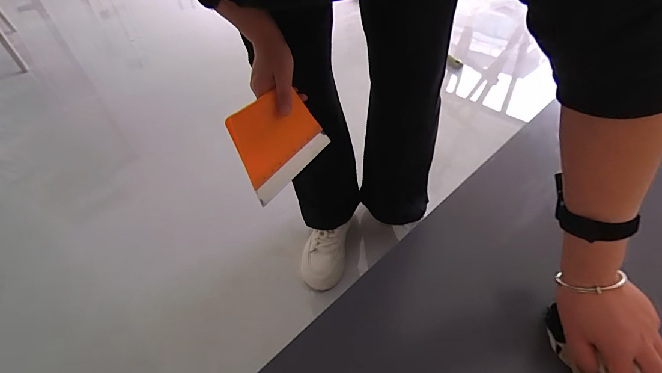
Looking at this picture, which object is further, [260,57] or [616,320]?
[260,57]

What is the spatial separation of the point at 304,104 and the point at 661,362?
0.514m

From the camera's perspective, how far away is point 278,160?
497mm

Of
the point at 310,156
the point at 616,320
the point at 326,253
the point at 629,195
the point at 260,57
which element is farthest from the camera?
the point at 326,253

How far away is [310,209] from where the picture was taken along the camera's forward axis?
83.6cm

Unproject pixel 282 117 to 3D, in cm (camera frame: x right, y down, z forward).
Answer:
(-7.0, -9.9, 49.9)

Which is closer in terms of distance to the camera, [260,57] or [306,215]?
[260,57]

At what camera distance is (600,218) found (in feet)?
1.074

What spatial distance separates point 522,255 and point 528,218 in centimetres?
6.3

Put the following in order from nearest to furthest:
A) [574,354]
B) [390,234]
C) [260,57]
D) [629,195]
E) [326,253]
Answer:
[629,195] < [574,354] < [260,57] < [326,253] < [390,234]

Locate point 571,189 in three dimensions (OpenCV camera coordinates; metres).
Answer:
(0.242, 0.003, 0.349)

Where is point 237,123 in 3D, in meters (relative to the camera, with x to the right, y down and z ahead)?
(-0.122, -0.082, 0.452)

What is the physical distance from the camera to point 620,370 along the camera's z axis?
1.162 ft

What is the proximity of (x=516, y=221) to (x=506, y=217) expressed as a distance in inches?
0.83

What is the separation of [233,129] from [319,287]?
1.522ft

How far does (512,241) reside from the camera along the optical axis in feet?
1.913

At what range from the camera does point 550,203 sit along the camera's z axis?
0.558 m

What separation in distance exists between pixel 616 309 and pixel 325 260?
539 millimetres

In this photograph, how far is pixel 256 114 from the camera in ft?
1.555

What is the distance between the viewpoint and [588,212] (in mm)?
334

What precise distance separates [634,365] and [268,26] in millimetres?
584

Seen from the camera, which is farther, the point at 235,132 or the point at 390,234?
the point at 390,234

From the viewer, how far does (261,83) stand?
49.5 cm
